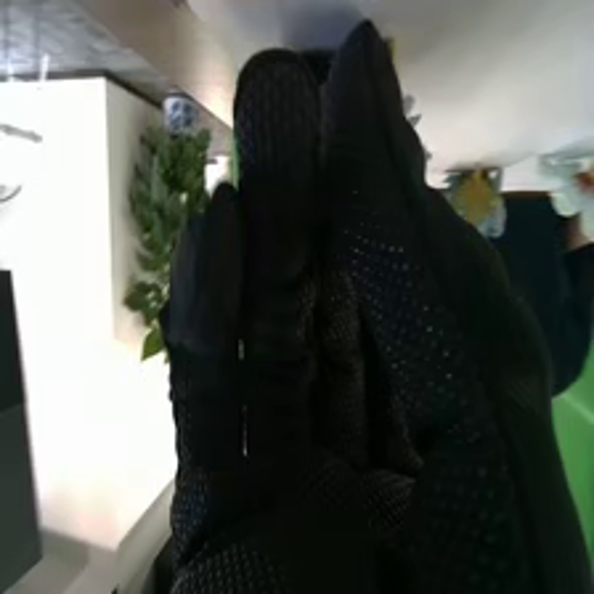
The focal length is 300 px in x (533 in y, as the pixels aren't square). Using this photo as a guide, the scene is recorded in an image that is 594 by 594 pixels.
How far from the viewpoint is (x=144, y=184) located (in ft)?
7.86

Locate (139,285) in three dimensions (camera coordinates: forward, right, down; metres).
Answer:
(2.433, -1.311, -0.045)

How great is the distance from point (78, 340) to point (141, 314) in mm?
453

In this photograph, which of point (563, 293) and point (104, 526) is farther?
point (104, 526)

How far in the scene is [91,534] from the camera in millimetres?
2396

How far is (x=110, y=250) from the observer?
7.291 feet

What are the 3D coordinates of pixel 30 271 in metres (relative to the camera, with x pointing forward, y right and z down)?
(2.245, -2.037, -0.099)

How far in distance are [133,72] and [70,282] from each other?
101.3 cm

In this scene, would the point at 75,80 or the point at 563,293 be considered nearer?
the point at 563,293

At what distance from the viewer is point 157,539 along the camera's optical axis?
2.63 meters

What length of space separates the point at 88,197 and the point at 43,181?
338 millimetres

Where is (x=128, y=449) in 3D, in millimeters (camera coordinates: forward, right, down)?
(2485, -1430, 726)

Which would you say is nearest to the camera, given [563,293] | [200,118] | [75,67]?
[563,293]

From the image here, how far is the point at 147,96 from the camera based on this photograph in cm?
245.4

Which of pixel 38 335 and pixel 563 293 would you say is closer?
pixel 563 293

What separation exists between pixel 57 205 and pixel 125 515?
149.5 centimetres

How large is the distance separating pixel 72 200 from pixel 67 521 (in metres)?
1.42

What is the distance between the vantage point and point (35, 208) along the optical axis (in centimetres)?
220.7

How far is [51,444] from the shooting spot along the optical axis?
231.9 centimetres

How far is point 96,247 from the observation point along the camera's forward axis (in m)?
2.23

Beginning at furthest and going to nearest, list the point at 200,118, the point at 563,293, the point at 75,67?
the point at 200,118 > the point at 75,67 > the point at 563,293

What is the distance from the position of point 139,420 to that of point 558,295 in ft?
9.05

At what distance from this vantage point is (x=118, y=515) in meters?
2.48
